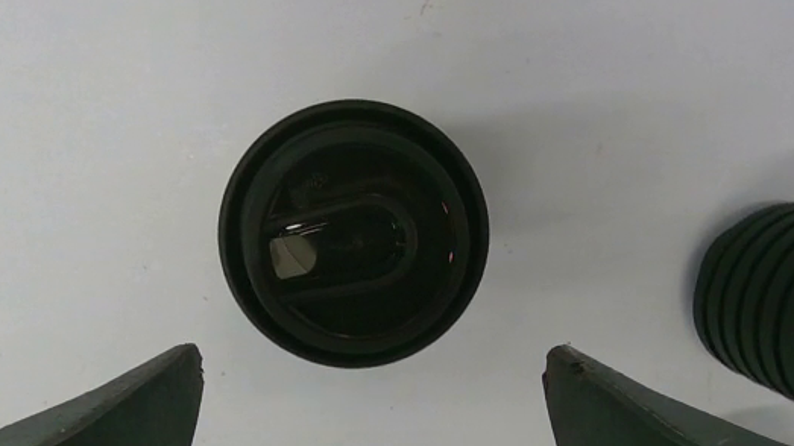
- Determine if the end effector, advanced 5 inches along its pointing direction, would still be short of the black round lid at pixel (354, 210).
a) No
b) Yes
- a
